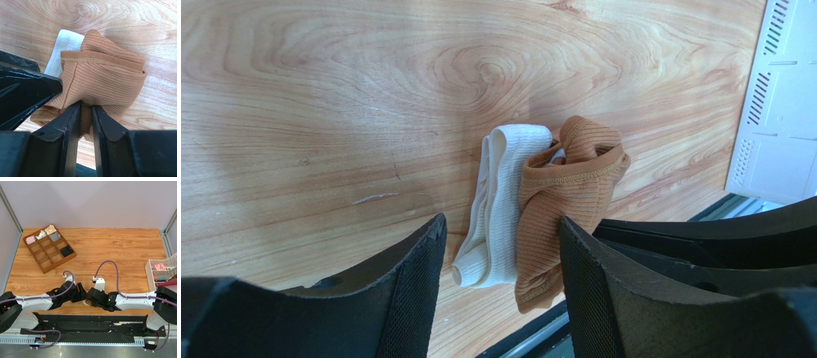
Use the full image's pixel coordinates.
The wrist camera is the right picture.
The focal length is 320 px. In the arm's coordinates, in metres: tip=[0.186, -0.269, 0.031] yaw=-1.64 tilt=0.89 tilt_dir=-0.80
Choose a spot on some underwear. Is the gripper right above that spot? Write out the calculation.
Underwear: pixel (565, 194)
Spot straight below the gripper: (499, 222)
Error right in the image ≈ 0.018 m
Error up in the image ≈ 0.015 m
Image right, in the arm's axes = (cos(yaw), sin(yaw)) = (cos(-1.64), sin(-1.64)) = (-0.069, -0.998)
Image up, in the arm's axes = (-sin(yaw), cos(yaw)) = (0.998, -0.069)
Move = error right × image right + error up × image up = 0.018 × (-0.069, -0.998) + 0.015 × (0.998, -0.069) = (0.014, -0.019) m
Target = tip + move = (0.186, -0.269) + (0.014, -0.019) = (0.200, -0.288) m
Length of the move = √(0.014² + (-0.019)²) = 0.024 m
Lined up (within 0.02 m)? 0.024 ≥ 0.02, so no
